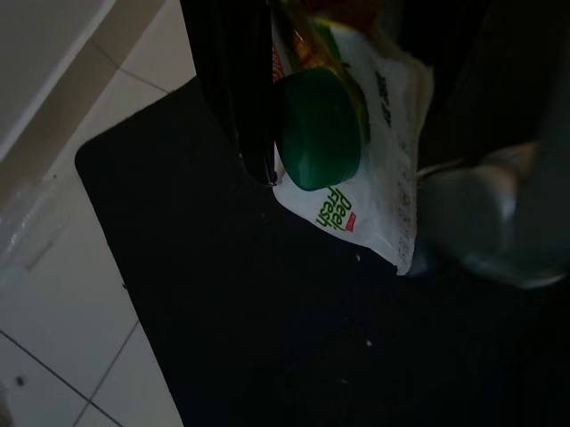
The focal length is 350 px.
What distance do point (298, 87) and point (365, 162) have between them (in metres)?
0.023

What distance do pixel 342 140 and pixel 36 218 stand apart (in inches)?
33.05

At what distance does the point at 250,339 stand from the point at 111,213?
14.49 inches

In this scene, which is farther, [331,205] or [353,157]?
[331,205]

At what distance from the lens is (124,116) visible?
768 mm

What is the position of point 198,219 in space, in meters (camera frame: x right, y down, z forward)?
(-0.158, 0.004, 0.637)

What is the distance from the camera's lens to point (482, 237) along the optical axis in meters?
0.258

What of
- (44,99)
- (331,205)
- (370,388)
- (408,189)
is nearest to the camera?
(408,189)

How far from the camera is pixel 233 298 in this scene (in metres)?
0.591

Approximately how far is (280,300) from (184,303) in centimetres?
16.9

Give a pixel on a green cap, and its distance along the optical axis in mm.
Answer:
[318,128], 76 mm

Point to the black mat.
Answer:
(223, 294)

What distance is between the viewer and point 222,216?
0.629 m

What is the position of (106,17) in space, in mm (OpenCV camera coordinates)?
(-392, -436, 772)

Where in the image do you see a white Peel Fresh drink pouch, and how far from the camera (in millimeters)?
(357, 192), 101 millimeters

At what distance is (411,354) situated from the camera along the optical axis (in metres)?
0.523

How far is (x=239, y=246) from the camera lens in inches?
23.98

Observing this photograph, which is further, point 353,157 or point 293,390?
point 293,390

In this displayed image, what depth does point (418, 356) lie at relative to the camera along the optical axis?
0.521 meters

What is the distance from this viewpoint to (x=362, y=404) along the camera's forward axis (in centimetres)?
52.1
